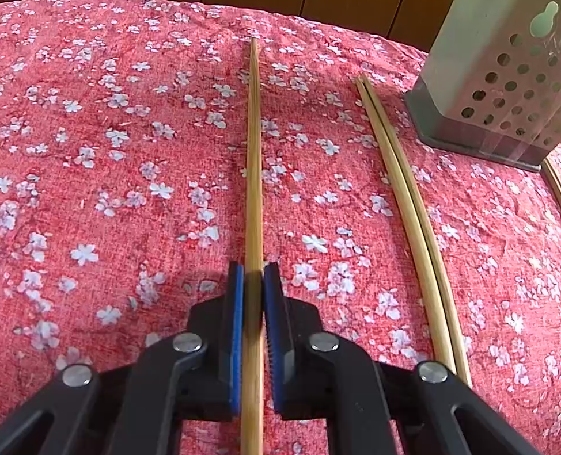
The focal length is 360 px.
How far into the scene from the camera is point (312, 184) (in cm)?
16.7

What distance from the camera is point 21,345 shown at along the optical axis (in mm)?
96

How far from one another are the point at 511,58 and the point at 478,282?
123mm

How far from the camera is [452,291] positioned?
15.2 cm

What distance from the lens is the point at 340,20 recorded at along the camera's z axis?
1188 millimetres

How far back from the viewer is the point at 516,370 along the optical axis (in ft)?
0.438

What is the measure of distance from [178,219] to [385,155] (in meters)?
0.117

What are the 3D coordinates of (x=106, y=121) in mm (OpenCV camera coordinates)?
(-89, -54, 160)

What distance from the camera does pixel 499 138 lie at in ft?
0.671

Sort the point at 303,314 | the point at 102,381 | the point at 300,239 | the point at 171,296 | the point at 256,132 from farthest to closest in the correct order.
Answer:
the point at 256,132 → the point at 300,239 → the point at 171,296 → the point at 303,314 → the point at 102,381

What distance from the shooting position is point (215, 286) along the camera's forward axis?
0.128 meters

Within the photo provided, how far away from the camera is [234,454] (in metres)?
0.098

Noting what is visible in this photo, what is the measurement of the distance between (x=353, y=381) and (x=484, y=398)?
0.103 metres

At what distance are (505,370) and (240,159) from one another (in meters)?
0.165

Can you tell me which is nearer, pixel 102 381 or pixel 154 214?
pixel 102 381

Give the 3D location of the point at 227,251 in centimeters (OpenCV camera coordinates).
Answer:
(-2.1, 0.9, 13.8)

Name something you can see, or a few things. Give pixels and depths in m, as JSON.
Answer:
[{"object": "red flowered table", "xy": [21, 188], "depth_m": 0.127}, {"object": "perforated utensil holder", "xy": [521, 67], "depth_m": 0.154}]
